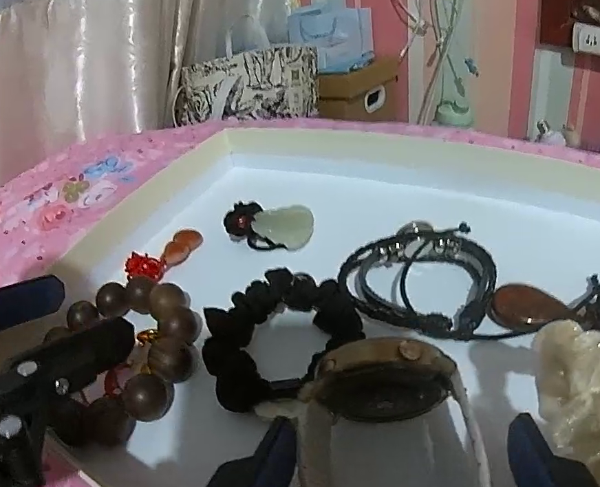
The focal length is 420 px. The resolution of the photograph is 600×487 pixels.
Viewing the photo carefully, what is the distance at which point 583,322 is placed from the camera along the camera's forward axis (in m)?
0.143

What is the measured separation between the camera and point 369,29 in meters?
0.899

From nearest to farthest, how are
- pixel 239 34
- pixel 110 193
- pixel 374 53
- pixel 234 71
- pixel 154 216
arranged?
pixel 154 216, pixel 110 193, pixel 234 71, pixel 239 34, pixel 374 53

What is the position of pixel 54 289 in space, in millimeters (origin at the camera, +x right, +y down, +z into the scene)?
(-122, 17, 183)

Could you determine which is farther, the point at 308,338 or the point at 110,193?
the point at 110,193

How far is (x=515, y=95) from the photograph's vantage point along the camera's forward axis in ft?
2.696

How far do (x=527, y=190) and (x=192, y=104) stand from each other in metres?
0.604

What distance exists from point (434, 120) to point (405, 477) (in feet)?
3.079

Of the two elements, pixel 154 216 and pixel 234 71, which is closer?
pixel 154 216

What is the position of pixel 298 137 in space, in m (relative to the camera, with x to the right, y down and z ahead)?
(-0.003, -0.073, 0.291)

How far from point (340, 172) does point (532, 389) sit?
192 millimetres

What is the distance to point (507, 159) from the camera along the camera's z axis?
22.3 cm

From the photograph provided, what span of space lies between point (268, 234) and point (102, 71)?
0.498 m

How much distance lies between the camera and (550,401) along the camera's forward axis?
9.0 centimetres

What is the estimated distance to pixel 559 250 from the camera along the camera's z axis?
191 millimetres

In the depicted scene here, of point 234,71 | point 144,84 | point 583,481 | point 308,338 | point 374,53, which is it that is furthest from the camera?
point 374,53

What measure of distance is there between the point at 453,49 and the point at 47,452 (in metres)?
0.968

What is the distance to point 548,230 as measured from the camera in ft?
0.675

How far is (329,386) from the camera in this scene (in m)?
0.118

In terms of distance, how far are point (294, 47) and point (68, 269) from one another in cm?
55.4

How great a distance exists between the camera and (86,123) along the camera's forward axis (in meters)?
0.580

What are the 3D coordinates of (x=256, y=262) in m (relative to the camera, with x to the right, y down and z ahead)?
(-0.023, 0.010, 0.226)

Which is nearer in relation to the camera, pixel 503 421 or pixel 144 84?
pixel 503 421
